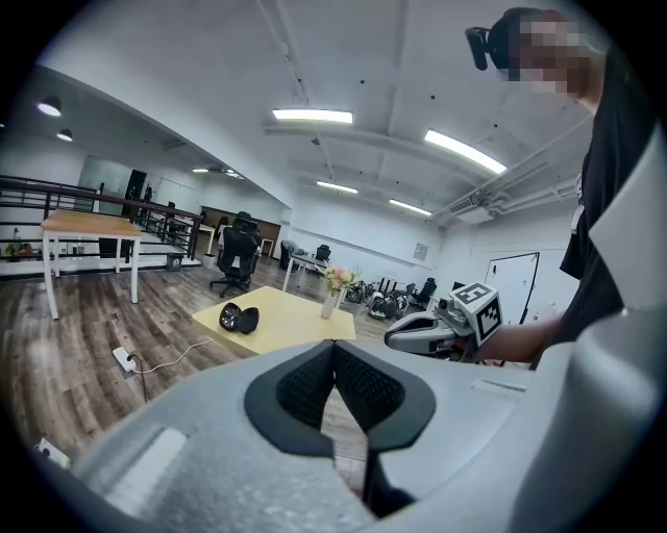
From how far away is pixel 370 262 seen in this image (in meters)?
5.718

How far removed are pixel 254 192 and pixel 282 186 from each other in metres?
1.720

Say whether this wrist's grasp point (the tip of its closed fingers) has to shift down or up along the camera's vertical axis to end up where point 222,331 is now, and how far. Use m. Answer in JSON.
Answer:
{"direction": "down", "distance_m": 0.179}

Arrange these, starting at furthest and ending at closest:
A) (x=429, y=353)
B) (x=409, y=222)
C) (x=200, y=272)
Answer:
(x=409, y=222), (x=200, y=272), (x=429, y=353)

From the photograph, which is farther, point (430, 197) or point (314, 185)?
point (314, 185)

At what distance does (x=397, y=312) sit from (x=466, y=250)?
280.4cm

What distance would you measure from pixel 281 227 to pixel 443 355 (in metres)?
6.376

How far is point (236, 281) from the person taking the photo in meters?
2.493

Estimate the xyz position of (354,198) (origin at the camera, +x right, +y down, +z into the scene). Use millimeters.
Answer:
(803, -2447, 5523)

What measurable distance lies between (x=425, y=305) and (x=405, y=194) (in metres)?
3.884

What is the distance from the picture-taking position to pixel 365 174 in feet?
14.322

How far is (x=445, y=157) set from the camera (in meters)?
2.326

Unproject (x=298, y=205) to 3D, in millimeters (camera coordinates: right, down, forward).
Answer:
(-1379, -2360, 5999)

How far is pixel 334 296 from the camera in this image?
84.0 centimetres

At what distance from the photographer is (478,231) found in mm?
3352

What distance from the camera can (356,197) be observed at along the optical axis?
5.367 meters

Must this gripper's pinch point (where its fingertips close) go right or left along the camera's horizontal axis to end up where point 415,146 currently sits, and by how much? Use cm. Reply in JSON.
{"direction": "right", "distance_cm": 160.3}

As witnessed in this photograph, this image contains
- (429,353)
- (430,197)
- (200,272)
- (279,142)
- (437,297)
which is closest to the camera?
(429,353)

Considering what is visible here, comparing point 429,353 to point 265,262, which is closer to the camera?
point 429,353

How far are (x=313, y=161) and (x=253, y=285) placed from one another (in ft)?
13.217

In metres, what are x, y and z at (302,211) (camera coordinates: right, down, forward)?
(-1.200, -2.088, 5.993)

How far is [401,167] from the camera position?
341.1 centimetres

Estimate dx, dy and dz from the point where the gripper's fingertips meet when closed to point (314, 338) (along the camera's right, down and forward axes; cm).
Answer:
(-8.8, 26.3, 51.8)

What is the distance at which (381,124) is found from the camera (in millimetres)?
2387

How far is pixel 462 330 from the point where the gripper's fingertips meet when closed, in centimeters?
21.5

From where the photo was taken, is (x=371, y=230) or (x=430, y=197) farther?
(x=371, y=230)

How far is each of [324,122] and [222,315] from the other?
3.892m
